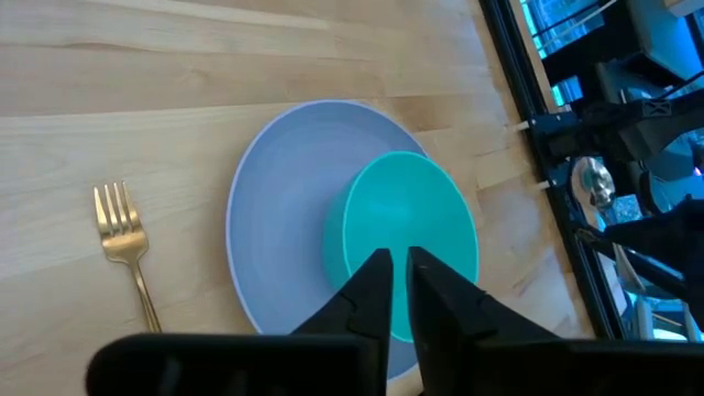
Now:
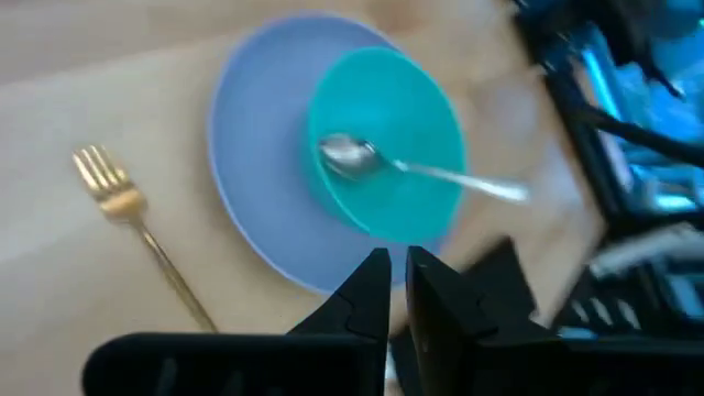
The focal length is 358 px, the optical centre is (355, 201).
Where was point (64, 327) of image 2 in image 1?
[24, 363]
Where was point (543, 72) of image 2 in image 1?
[548, 188]
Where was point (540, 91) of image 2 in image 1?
[543, 206]
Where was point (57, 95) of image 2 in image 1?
[99, 131]
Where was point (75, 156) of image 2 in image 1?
[95, 189]
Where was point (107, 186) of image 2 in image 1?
[115, 224]
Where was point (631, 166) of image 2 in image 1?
[625, 291]
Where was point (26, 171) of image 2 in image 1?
[46, 195]
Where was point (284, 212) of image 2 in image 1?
[280, 281]
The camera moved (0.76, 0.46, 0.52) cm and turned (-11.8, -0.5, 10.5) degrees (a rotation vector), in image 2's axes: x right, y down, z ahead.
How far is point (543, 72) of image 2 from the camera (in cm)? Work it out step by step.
Match in image 1: (548, 188)
Lens distortion: small
Corrected for the turn = (548, 188) rotated by (11.8, 0.5, -10.5) degrees = (547, 75)
Shift in x = 547 - 543 = 4 px, too small to triangulate
Estimated depth: about 57.9 cm
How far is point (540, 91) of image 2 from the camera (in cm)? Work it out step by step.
Match in image 1: (543, 206)
Lens distortion: small
Corrected for the turn = (543, 206) rotated by (11.8, 0.5, -10.5) degrees = (543, 95)
Shift in y = 95 - 91 = 4 px, too small to triangulate
Estimated depth: about 57.9 cm
